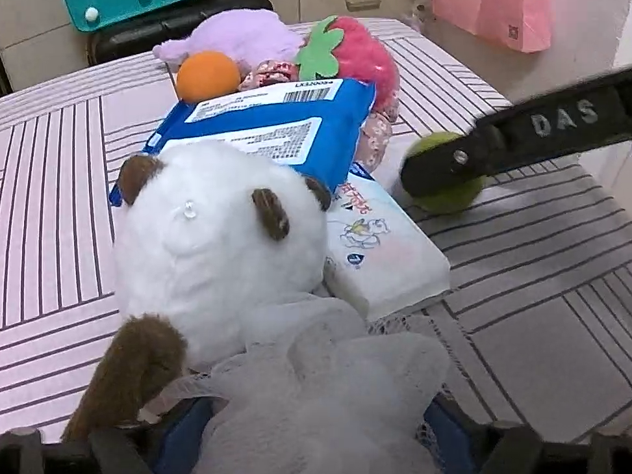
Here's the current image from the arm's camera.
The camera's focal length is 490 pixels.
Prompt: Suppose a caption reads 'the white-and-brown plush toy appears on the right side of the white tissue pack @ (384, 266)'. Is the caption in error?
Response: yes

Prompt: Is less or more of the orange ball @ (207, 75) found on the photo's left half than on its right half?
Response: more

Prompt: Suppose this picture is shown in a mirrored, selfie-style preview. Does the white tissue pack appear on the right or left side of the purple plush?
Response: left

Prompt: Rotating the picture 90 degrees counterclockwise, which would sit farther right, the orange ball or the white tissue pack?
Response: the white tissue pack

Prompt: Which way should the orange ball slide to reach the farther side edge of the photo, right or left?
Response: right

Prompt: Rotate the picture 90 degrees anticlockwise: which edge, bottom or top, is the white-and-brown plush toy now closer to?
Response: bottom

